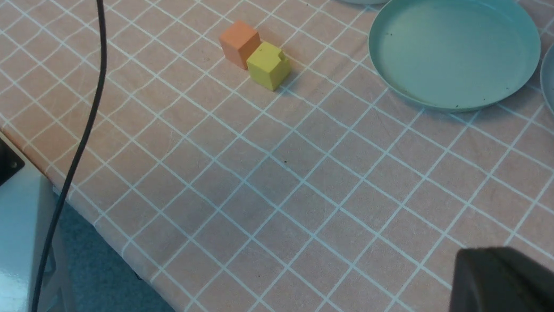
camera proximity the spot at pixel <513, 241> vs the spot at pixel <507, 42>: The spot at pixel <513, 241>
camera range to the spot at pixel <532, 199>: 0.460 metres
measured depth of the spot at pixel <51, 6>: 0.708 metres
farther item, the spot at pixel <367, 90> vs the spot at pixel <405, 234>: The spot at pixel <367, 90>
